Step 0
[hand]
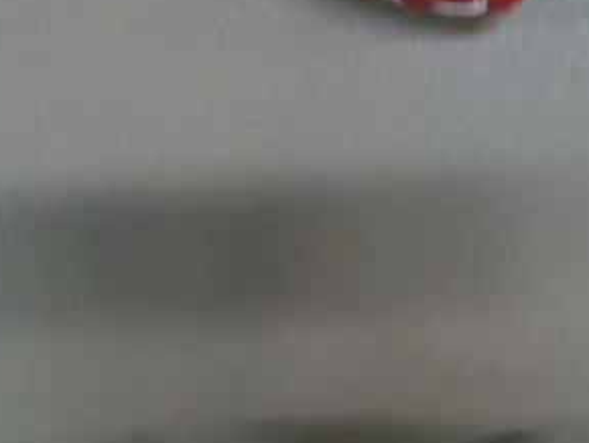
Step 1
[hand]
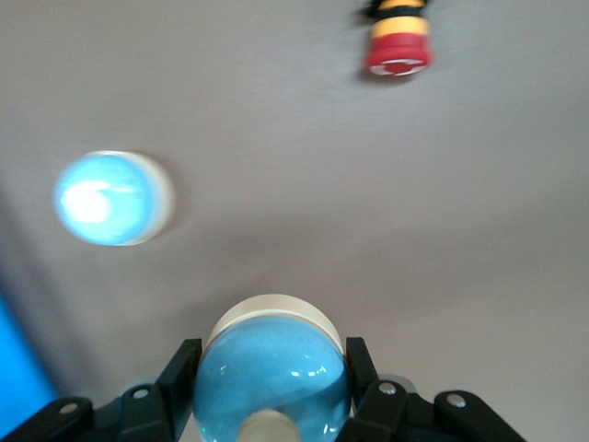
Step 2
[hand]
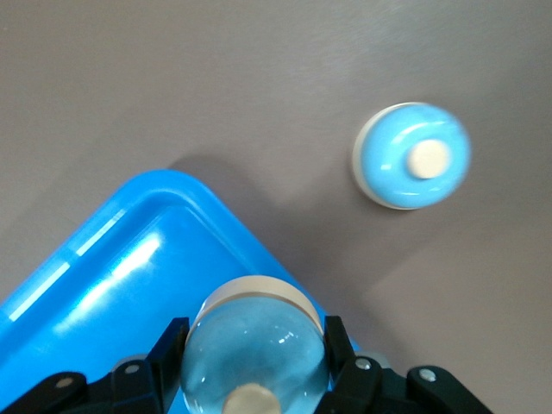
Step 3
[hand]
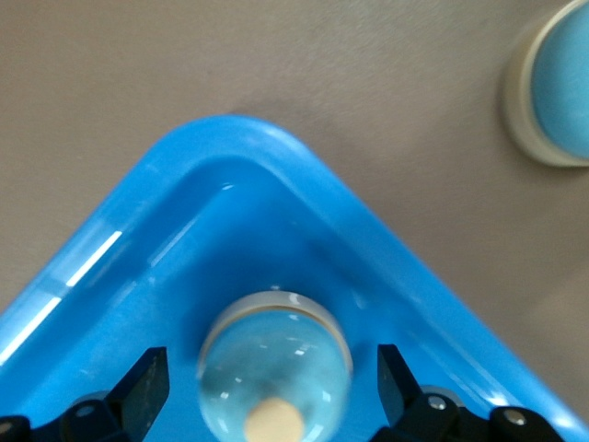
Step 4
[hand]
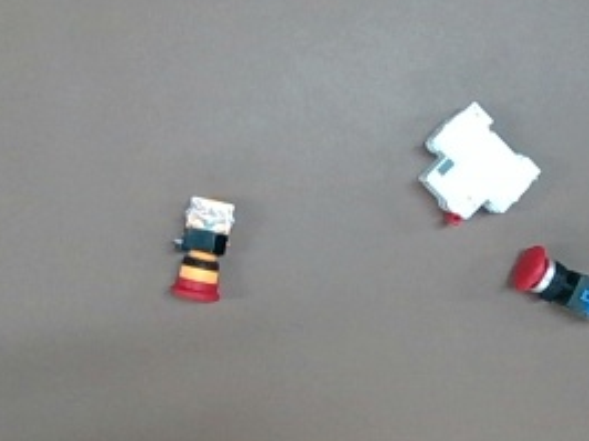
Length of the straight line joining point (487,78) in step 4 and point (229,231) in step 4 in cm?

23.2 centimetres

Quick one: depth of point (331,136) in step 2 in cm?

21.1 centimetres

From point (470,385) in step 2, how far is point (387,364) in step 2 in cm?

6.2 centimetres

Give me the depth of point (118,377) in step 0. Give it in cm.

18.0 centimetres

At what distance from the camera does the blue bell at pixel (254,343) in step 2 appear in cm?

11.8 centimetres

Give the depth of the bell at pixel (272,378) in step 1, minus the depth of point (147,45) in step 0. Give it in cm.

-4.8 centimetres

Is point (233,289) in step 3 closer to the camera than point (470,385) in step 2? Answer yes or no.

Yes

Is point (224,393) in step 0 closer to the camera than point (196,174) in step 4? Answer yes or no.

Yes

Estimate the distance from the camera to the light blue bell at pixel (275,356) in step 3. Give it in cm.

12.2 centimetres

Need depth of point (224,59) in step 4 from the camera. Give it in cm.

66.3 centimetres

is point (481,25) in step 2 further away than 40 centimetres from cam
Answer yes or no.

No

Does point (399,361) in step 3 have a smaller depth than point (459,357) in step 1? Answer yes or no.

Yes

